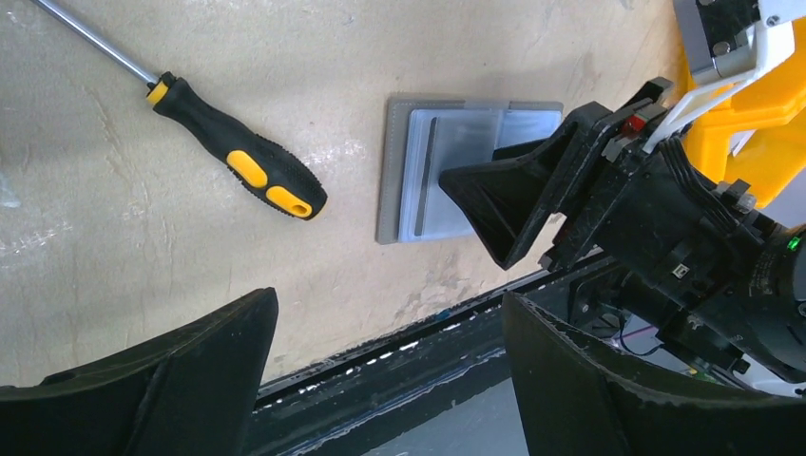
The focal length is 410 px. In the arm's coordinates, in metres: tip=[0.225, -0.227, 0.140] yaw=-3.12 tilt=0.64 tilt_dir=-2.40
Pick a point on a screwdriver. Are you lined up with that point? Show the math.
Screwdriver: pixel (273, 173)
Where the gripper would land if lowered vertically: (304, 205)
Offset right in the picture ≈ -0.015 m
Offset up in the picture ≈ 0.021 m
Picture right, in the arm's axes = (cos(yaw), sin(yaw)) = (cos(-3.12), sin(-3.12)) = (-1.000, -0.022)
Picture up, in the arm's axes = (-sin(yaw), cos(yaw)) = (0.022, -1.000)
Move = offset right · picture right + offset up · picture up = -0.015 · (-1.000, -0.022) + 0.021 · (0.022, -1.000) = (0.015, -0.021) m
New position = tip + move = (0.225, -0.227) + (0.015, -0.021) = (0.240, -0.248) m
Distance to move = √(0.015² + (-0.021)²) = 0.026 m
Lined up (within 0.02 m)? 0.026 ≥ 0.02, so no
